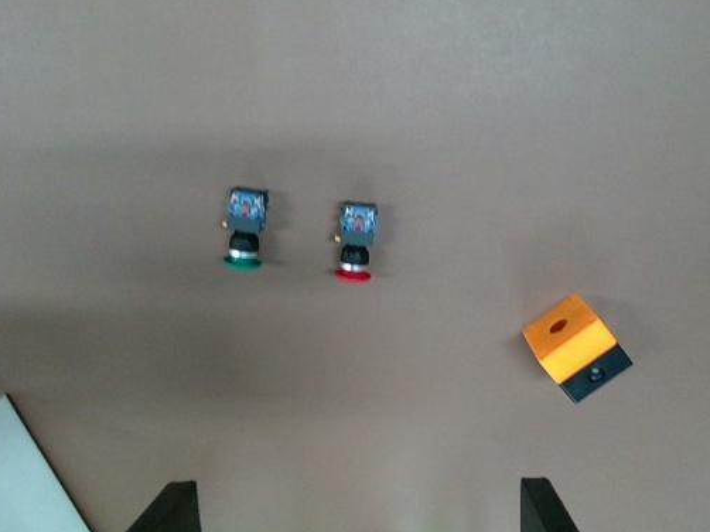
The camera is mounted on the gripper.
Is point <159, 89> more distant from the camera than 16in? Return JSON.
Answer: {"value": true}
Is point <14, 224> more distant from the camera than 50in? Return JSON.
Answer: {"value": false}
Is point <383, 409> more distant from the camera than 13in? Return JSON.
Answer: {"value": true}
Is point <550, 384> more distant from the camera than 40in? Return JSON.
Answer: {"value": false}
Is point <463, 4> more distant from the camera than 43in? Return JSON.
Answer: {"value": false}
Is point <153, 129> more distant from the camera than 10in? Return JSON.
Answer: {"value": true}
